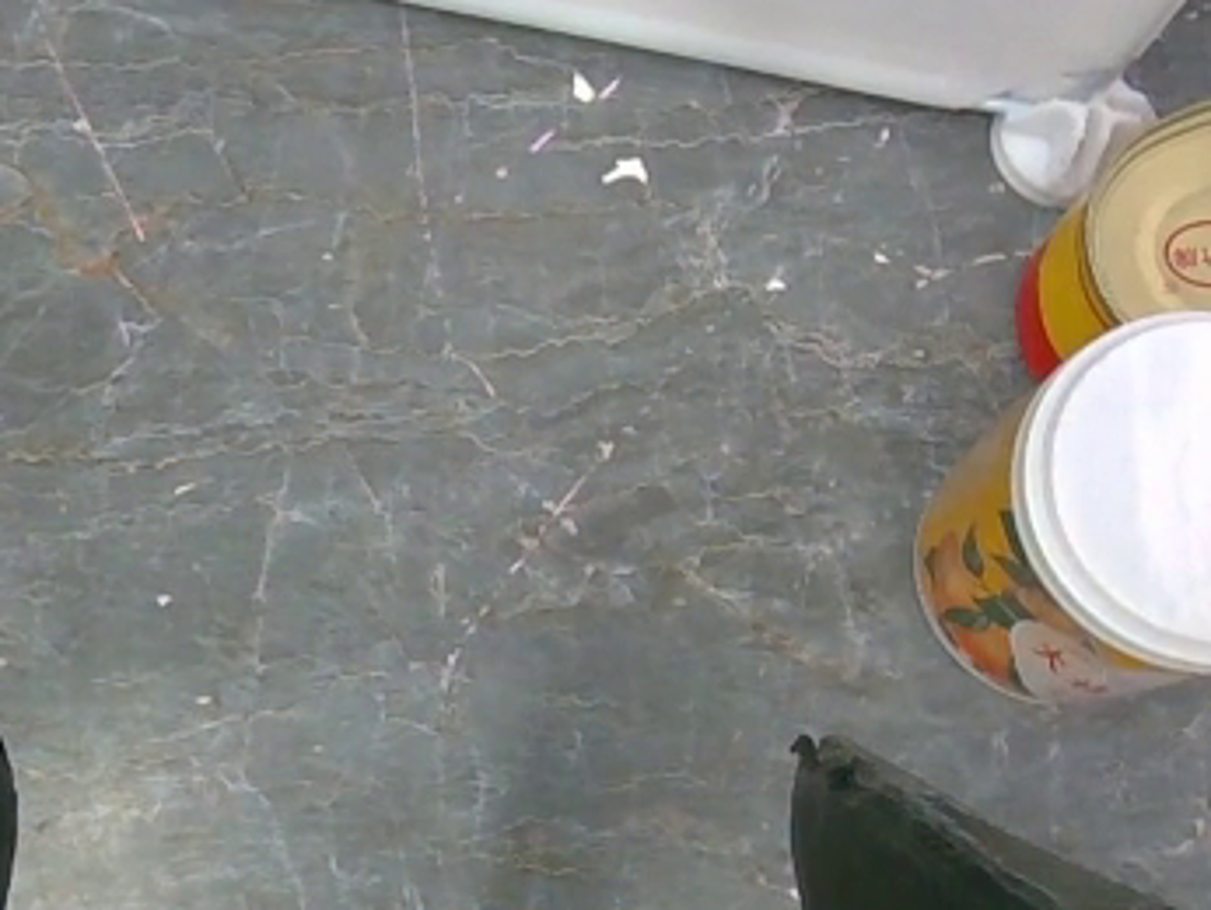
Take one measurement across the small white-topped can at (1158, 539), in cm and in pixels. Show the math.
Actual size ~ 6.4 cm
Opposite edges: (1118, 330), (1186, 677)
Apparent size = sqrt((1186 - 1118)**2 + (677 - 330)**2) = 354 px
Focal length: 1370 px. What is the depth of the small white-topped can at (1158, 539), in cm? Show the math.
Distance = focal length * actual size / apparent size = 1370 * 6.4 / 354 = 24.8 cm
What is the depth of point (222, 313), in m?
0.336
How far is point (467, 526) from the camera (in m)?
0.323
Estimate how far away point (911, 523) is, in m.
0.318
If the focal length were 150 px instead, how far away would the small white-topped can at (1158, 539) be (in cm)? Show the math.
Distance = focal length * actual size / apparent size = 150 * 6.4 / 354 = 2.7 cm
